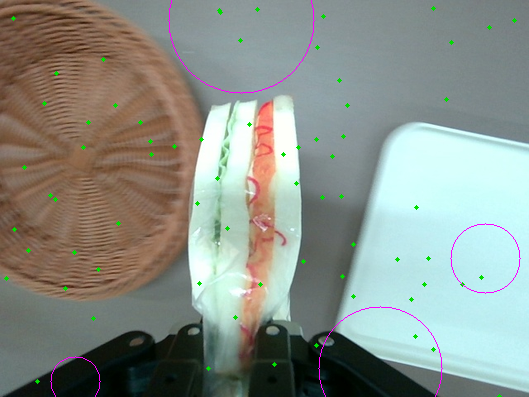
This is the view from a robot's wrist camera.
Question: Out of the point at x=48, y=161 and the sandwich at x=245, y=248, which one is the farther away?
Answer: the point at x=48, y=161

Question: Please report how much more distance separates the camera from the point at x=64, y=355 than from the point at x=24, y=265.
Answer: 2.6 inches

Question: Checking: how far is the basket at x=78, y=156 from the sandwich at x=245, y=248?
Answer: 12.0 inches

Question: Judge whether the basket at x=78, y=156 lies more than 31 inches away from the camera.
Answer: no

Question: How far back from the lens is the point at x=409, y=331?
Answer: 14.5 inches

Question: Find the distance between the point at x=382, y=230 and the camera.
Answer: 13.8 inches

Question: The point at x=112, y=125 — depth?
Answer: 13.4 inches

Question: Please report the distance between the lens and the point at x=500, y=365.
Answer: 14.5 inches

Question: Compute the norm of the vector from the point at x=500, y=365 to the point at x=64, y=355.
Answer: 21.1 inches

